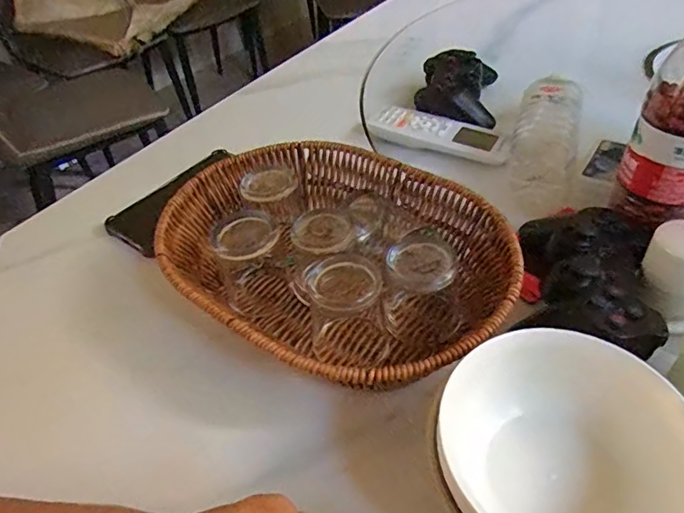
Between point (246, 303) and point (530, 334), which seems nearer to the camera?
point (530, 334)

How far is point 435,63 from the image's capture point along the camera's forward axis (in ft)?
2.13

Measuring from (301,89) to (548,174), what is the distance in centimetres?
41.3

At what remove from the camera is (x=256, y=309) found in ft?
1.28

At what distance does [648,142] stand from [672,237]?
0.07 m

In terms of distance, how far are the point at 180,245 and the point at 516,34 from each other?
2.252 ft

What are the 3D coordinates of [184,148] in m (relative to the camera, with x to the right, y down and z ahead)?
(-0.196, -0.134, 0.618)

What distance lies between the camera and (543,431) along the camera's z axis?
25.7 cm

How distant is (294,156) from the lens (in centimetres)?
45.7

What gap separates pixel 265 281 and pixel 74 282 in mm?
192

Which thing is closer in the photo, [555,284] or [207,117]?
[555,284]

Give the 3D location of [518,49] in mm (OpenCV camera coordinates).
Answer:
(275, -322, 773)

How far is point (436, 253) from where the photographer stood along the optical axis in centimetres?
32.7

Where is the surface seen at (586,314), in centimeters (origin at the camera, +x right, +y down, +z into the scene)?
(15.7, 3.7, 31.9)

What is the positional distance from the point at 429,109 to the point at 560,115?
0.16 metres

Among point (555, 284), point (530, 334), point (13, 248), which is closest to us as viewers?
point (530, 334)

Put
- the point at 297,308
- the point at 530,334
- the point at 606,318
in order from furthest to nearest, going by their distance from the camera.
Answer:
the point at 297,308 → the point at 606,318 → the point at 530,334

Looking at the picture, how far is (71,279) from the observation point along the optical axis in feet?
1.50

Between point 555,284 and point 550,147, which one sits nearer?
point 555,284

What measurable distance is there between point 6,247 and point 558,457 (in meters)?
0.53

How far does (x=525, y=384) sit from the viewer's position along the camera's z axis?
261 millimetres

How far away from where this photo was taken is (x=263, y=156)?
0.46m

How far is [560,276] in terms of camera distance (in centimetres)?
34.6
